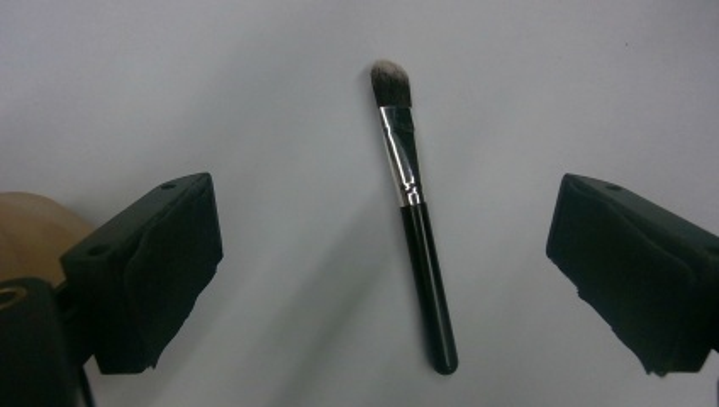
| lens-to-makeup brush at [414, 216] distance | 16 centimeters. |
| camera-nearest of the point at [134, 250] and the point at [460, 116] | The point at [134, 250]. |
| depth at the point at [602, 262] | 8 centimeters. |
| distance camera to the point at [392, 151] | 17 centimeters. |
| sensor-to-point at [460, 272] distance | 17 centimeters. |
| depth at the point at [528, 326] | 17 centimeters. |
